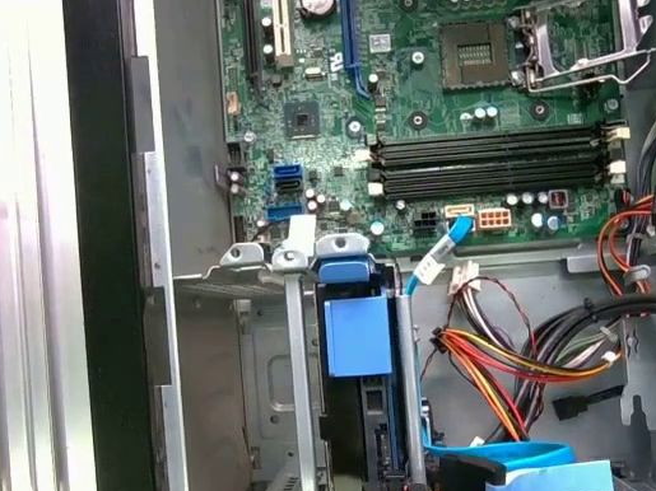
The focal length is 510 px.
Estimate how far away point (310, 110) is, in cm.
31.5
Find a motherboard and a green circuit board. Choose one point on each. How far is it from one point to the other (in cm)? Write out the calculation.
Motherboard: at (384, 116), depth ≈ 31.4 cm
Green circuit board: at (296, 120), depth ≈ 31.5 cm
Offset in the image plane ≈ 5.5 cm
Depth offset = 31.5 - 31.4 = 0.1 cm
Distance = sqrt(offset in the image plane^2 + depth offset^2) = sqrt(5.5^2 + 0.1^2) = 5.5 cm
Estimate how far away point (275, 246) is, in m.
0.314
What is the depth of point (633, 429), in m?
0.320
